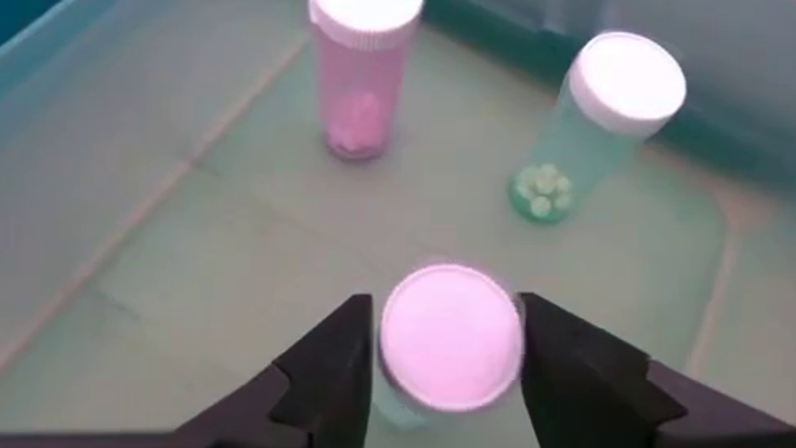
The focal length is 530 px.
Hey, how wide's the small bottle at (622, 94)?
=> The small bottle at (622, 94): about 2.4 cm.
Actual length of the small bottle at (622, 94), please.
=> 6.5 cm or so.
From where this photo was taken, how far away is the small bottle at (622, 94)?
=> The depth is 12.3 cm.
